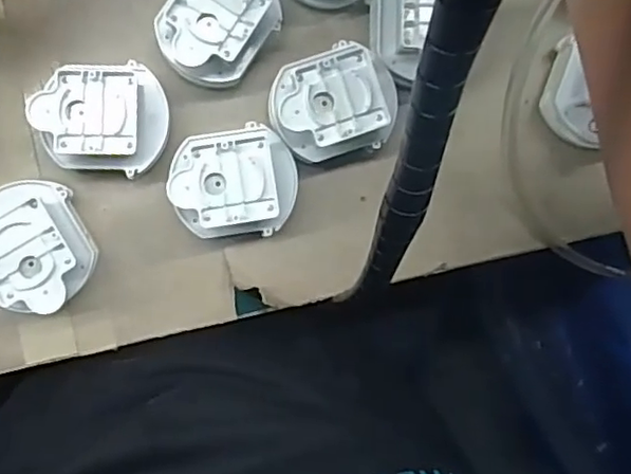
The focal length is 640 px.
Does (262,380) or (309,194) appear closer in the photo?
(262,380)

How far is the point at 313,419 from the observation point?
0.322 metres

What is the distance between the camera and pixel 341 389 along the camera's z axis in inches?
14.77

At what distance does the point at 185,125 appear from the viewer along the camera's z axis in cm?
37.8

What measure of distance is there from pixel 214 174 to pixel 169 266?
0.076m

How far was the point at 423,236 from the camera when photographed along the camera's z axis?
40.4 cm

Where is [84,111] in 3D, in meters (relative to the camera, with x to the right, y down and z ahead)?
(-0.122, -0.066, 0.319)

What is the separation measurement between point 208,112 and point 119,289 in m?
0.118

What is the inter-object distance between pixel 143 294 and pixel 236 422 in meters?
0.104

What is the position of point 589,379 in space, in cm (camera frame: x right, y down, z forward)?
(34.7, 17.9, 91.0)

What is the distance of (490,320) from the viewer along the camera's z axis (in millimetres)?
951

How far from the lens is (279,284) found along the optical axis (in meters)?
0.386

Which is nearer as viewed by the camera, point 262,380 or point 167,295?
point 262,380

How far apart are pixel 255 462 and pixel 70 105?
198mm

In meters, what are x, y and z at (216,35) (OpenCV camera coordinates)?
(-0.054, -0.107, 0.329)

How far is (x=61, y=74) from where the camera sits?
0.315 metres

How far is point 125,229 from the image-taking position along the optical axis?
37.1 centimetres

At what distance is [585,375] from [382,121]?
68.5 centimetres

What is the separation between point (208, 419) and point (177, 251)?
106mm

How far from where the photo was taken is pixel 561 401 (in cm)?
94.1
